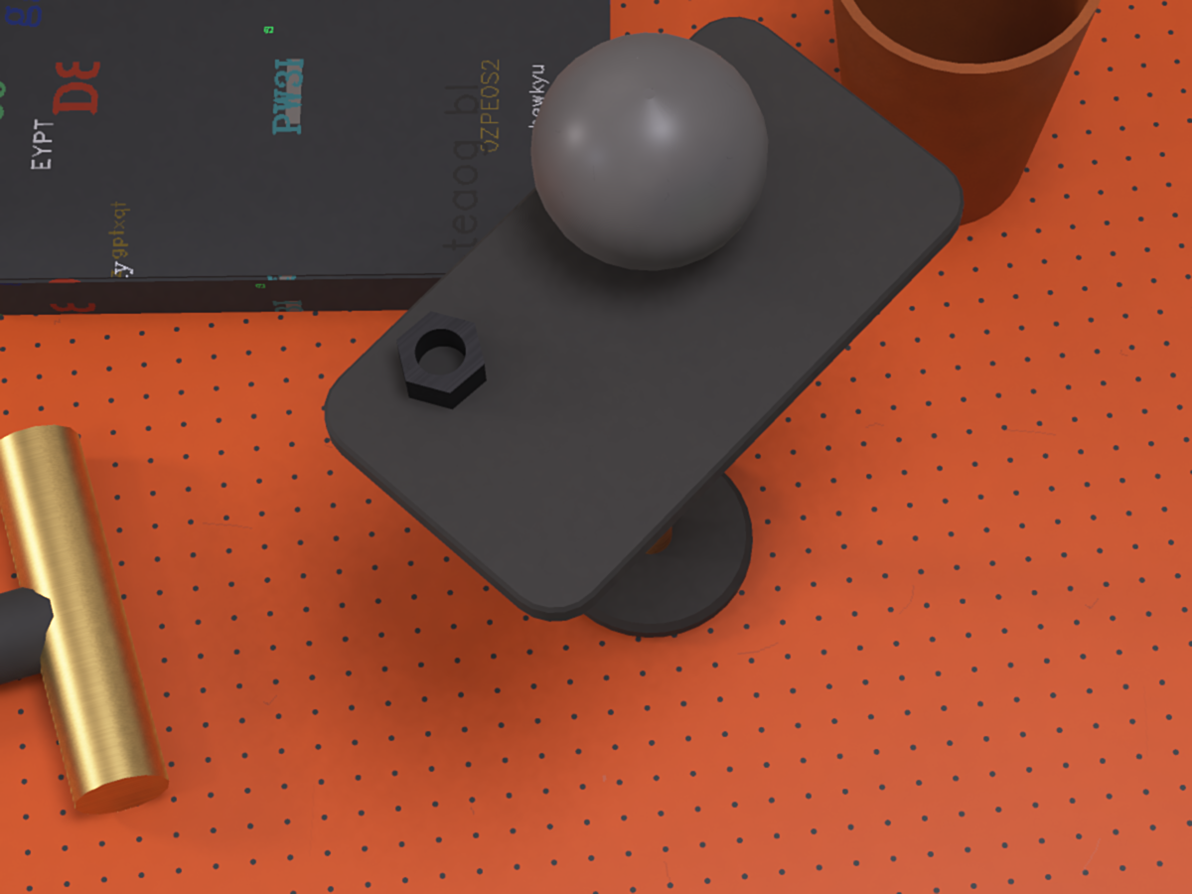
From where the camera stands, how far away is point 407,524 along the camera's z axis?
3.098ft

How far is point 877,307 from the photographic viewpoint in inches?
31.14

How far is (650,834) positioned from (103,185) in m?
0.253

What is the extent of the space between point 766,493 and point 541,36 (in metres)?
0.157

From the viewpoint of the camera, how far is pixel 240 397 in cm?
96.1

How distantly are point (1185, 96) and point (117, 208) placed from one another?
1.072 ft

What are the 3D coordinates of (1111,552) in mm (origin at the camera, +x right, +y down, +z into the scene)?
(149, 31, 937)

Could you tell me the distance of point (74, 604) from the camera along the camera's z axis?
908 millimetres

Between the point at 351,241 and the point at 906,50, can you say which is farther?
the point at 351,241

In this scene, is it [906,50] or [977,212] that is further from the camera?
[977,212]

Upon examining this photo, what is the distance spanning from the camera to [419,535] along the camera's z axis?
943 millimetres

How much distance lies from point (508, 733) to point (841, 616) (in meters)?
0.102

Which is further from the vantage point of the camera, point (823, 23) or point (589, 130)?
point (823, 23)

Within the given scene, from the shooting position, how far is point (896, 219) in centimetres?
79.8

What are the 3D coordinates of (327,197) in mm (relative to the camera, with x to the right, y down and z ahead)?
(-80, -74, 961)

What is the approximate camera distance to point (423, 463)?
0.775 metres

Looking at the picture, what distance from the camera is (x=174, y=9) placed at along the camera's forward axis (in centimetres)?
98.8

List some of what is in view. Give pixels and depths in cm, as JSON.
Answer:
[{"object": "ball", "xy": [649, 151], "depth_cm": 74.6}]
